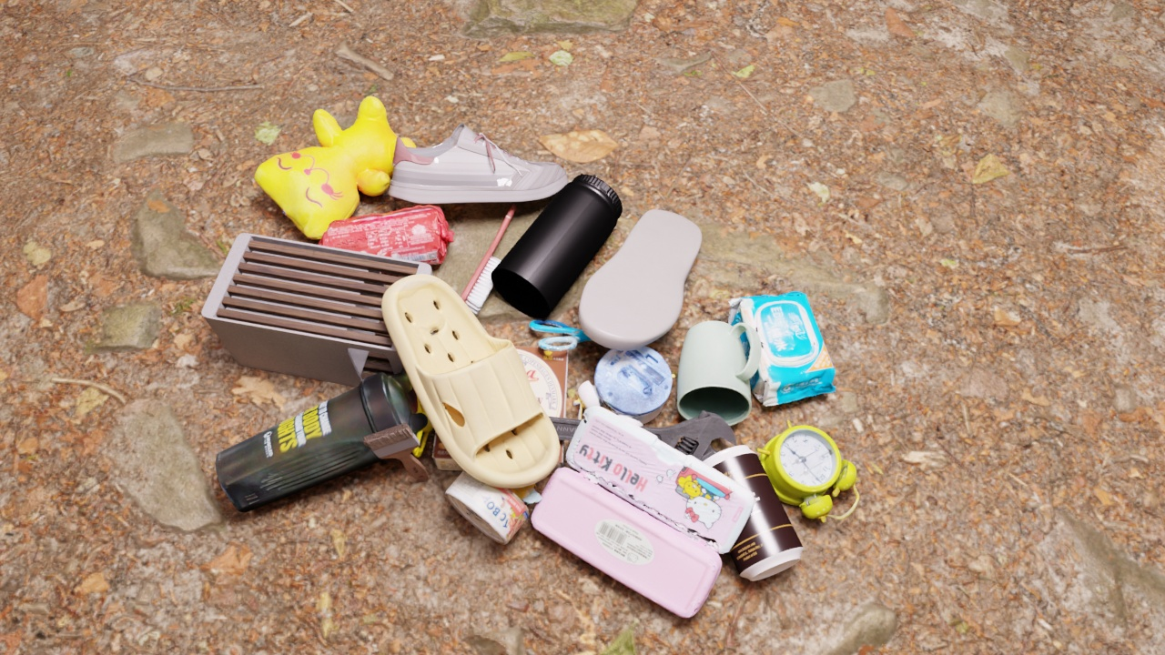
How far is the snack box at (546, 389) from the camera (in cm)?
95.6
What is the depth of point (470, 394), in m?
0.81
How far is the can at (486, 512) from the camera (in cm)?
87.7
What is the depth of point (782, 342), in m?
0.96
